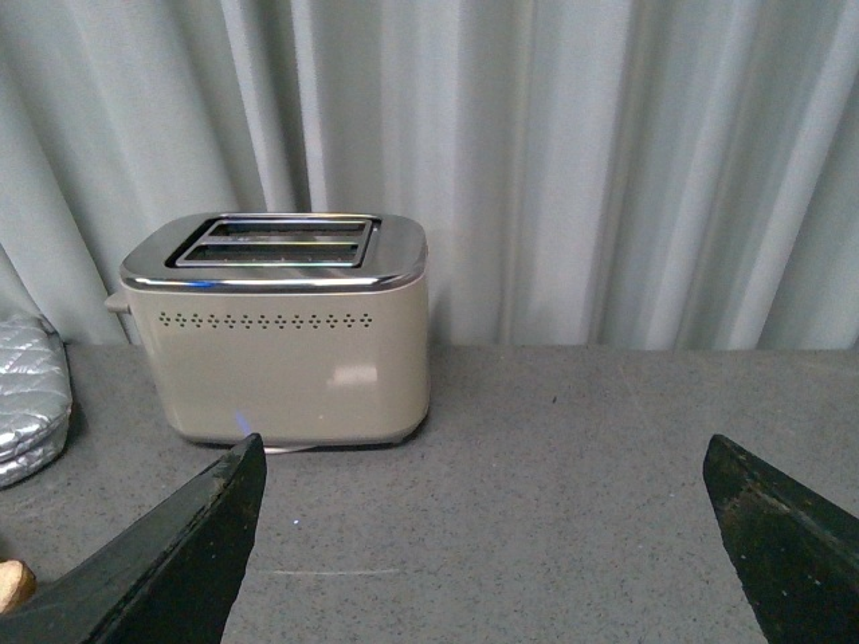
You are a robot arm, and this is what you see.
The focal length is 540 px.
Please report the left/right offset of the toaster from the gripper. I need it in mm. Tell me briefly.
Should be 126 mm left.
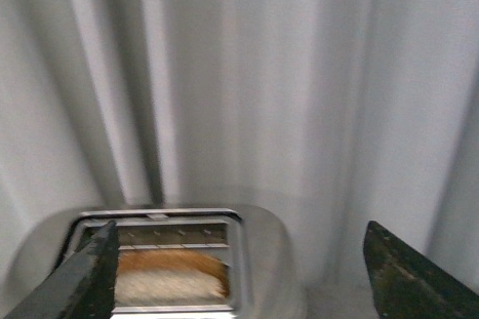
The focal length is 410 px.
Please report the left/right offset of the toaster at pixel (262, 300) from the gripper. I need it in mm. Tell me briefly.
Should be 39 mm right.
